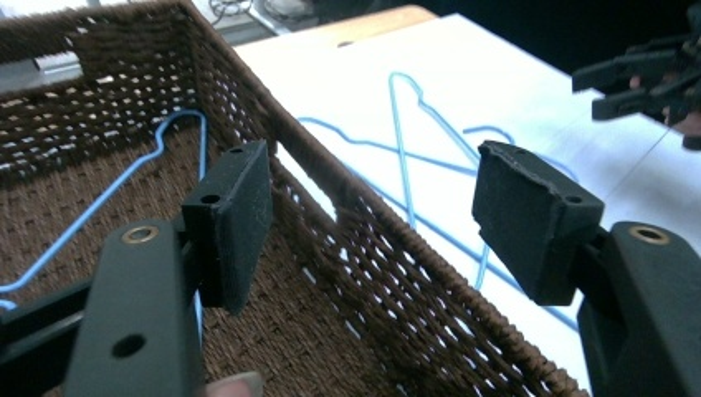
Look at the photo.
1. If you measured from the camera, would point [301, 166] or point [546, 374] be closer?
point [546, 374]
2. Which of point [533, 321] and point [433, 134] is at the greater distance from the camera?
point [433, 134]
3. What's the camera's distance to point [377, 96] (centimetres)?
45.9 cm
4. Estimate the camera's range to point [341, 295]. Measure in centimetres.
25.7 cm
